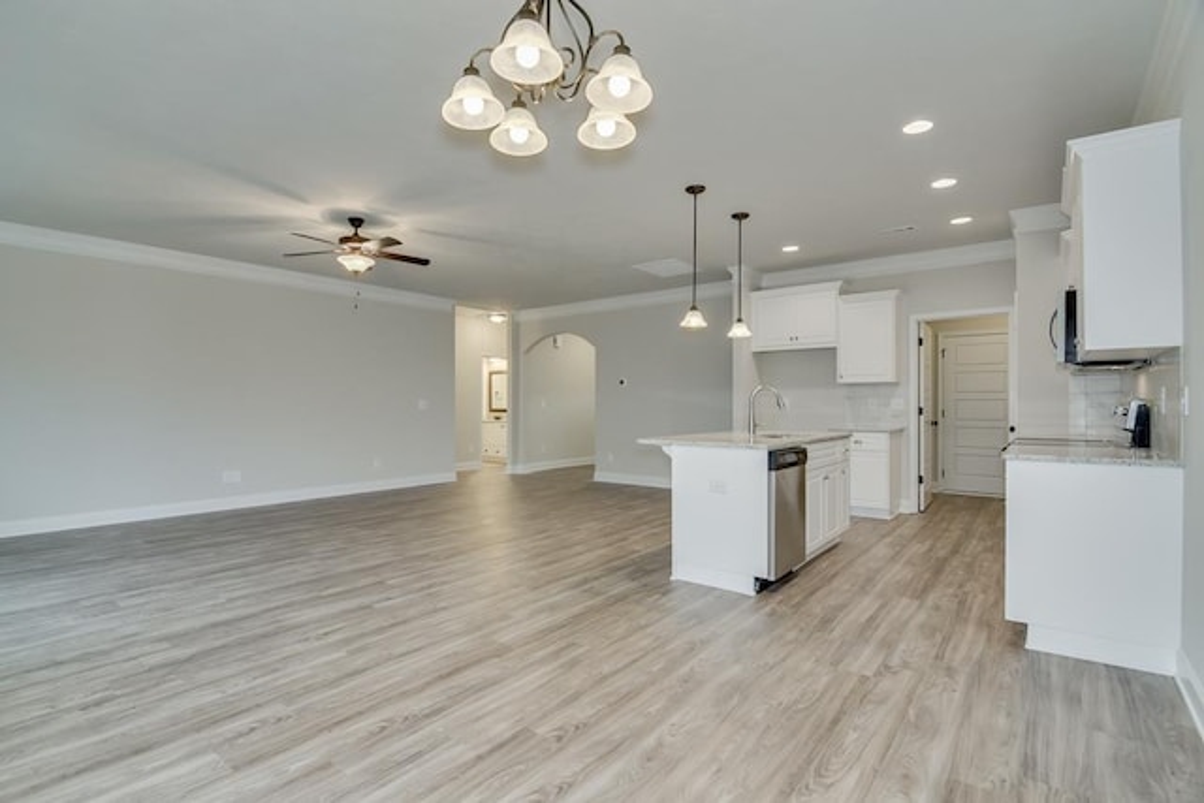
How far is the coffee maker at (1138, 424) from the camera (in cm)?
324.2
